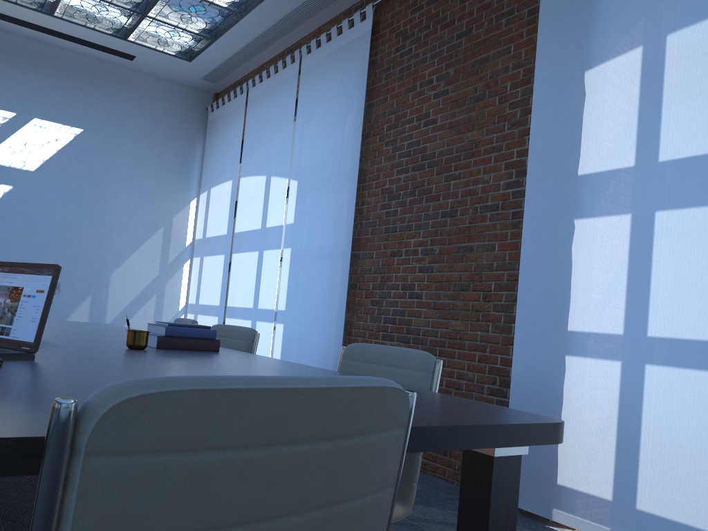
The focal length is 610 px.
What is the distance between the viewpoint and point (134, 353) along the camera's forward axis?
2.30 m

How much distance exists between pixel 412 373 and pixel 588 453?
4.93 feet

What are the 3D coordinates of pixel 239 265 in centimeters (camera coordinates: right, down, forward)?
(-131, -28, 702)

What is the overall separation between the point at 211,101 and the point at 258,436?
8495 mm

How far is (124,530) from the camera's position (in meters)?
0.62

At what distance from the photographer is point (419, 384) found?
2.18m

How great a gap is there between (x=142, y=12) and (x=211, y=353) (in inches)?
201

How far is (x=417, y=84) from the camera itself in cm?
482

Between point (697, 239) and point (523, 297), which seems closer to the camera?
point (697, 239)

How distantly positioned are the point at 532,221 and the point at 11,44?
21.6 feet

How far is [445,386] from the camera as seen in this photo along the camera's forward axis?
13.8 ft

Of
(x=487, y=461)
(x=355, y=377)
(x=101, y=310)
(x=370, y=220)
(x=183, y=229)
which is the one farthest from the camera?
(x=183, y=229)

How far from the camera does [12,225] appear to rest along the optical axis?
7.14 metres

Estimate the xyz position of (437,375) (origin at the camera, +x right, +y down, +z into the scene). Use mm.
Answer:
(292, 301, 2150)

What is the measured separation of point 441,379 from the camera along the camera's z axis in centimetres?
425

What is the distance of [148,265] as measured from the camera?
8031mm

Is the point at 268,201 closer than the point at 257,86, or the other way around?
the point at 268,201

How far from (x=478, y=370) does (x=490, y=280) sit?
59 cm

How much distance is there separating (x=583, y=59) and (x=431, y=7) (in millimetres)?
1728

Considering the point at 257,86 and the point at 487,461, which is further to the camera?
the point at 257,86

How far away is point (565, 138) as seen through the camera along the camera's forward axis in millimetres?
3524

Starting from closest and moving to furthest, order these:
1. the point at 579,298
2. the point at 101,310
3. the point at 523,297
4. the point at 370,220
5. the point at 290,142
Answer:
1. the point at 579,298
2. the point at 523,297
3. the point at 370,220
4. the point at 290,142
5. the point at 101,310

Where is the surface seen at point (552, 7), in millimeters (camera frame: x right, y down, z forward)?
(1201, -1708, 3702)
